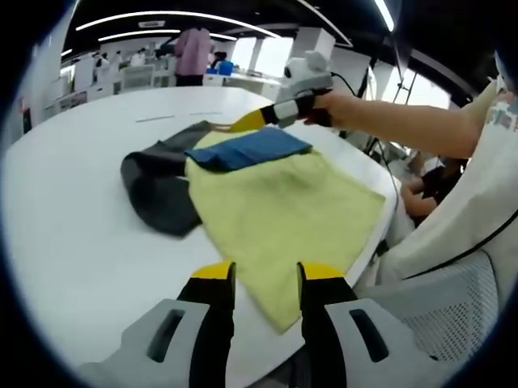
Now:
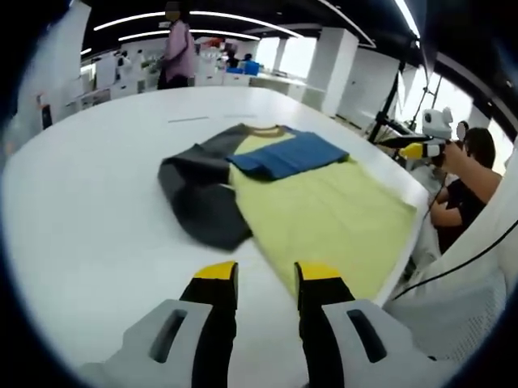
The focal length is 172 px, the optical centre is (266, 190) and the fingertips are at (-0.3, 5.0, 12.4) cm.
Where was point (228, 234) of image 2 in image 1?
[179, 222]
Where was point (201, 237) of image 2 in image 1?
[155, 225]
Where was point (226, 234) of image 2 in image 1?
[177, 222]
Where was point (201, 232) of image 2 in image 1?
[155, 220]
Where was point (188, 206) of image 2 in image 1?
[145, 197]
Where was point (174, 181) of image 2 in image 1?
[133, 173]
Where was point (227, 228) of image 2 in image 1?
[179, 216]
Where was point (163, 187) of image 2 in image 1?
[124, 180]
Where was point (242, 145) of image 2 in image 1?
[202, 140]
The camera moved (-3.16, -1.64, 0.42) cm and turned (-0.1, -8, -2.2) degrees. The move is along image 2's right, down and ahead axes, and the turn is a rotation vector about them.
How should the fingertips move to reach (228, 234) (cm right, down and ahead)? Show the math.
Match in image 1: (179, 222)
Lens distortion: too large to triangulate
Depth ≈ 18.1 cm
Right of the camera ≈ -4.1 cm
Down from the camera ≈ 4.8 cm
From the fingertips = (right, down, depth) - fingertips = (-4.1, 4.8, 18.1) - (-0.3, 5.0, 12.4) = (-3.8, -0.2, 5.7) cm
Between the fingers? no
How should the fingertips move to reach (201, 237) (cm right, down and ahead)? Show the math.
Match in image 1: (155, 225)
Lens distortion: large, but it has little effect on this depth
With the camera's turn undone = (155, 225) rotated by (0.1, 8, 2.2) degrees = (185, 219)
Parallax in y = 219 - 237 = -18 px
Pixels from centre = 219 - 190 = 29 px
Depth = (focal length × move down - pixels from centre × move ahead) / parallax = (172 × (-1.64) - 29 × 0.42) / (-18) = (-282.08 - 12.18) / (-18) = -294.26 / (-18) = 16.3 cm
Right of the camera ≈ -6.6 cm
Down from the camera ≈ 4.8 cm
From the fingertips = (right, down, depth) - fingertips = (-6.6, 4.8, 16.3) - (-0.3, 5.0, 12.4) = (-6.3, -0.2, 3.9) cm
Between the fingers? no
